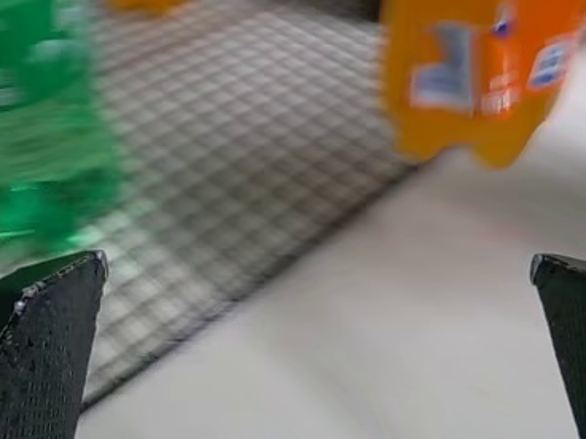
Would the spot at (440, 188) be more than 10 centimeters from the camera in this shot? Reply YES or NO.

YES

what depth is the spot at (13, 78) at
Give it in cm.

around 17.2 centimeters

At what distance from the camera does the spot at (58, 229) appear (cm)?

around 22.1 centimeters

